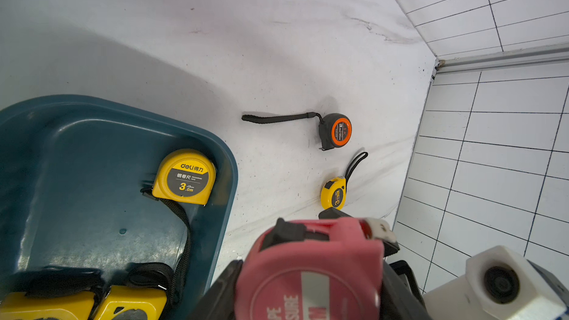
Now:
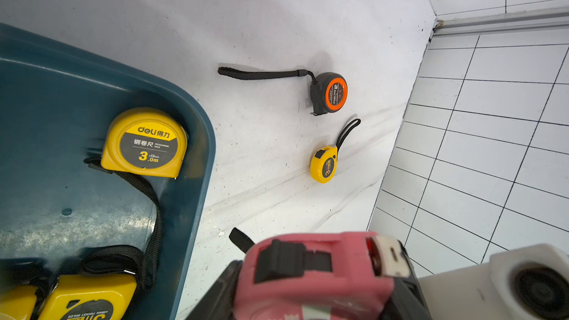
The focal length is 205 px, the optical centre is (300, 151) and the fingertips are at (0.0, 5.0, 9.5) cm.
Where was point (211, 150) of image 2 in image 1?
[234, 180]
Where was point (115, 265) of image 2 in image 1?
[151, 280]
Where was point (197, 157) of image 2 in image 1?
[223, 187]
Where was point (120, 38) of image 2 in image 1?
[173, 99]
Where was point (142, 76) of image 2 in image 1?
[184, 126]
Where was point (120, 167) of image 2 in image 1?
[165, 195]
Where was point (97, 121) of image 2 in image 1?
[151, 160]
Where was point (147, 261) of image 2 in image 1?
[176, 278]
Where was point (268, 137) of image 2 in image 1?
[281, 170]
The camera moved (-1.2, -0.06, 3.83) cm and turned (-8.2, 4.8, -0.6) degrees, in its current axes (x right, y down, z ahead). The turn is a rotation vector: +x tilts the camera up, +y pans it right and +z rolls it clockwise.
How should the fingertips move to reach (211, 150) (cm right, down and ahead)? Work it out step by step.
Match in image 1: (234, 180)
Lens distortion: small
With the camera's turn undone = (234, 180) rotated by (8.2, -4.8, 0.6) degrees = (215, 150)
Disparity in x = 215 - 211 = 4 px, too small to triangulate
Depth ≈ 17.4 cm
Right of the camera = (x - centre x) × depth / focal length = (211 - 300) × 17.4 / 205 = -7.6 cm
Down from the camera = (y - centre y) × depth / focal length = (150 - 151) × 17.4 / 205 = -0.1 cm
Offset = (right, down, depth) - fingertips = (-7.6, -0.1, 17.4) - (0.0, 5.0, 9.5) = (-7.6, -5.1, 7.9) cm
Between the fingers? no
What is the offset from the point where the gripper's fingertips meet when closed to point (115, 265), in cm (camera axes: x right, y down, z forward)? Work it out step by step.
Match in image 1: (151, 280)
Lens distortion: small
With the camera's turn undone = (151, 280) rotated by (8.2, -4.8, 0.6) degrees = (135, 247)
Disparity in x = 135 - 115 = 20 px
Pixels from centre = 135 - 300 = -165 px
Depth = (focal length × move right - pixels from centre × move ahead) / disparity = (205 × (-1.2) - (-165) × 3.83) / 20 = (-246 - (-631.95)) / 20 = 385.95 / 20 = 19.3 cm
Right of the camera ≈ -17.5 cm
Down from the camera ≈ 10.1 cm
Offset = (right, down, depth) - fingertips = (-17.5, 10.1, 19.3) - (0.0, 5.0, 9.5) = (-17.5, 5.1, 9.8) cm
Between the fingers? no
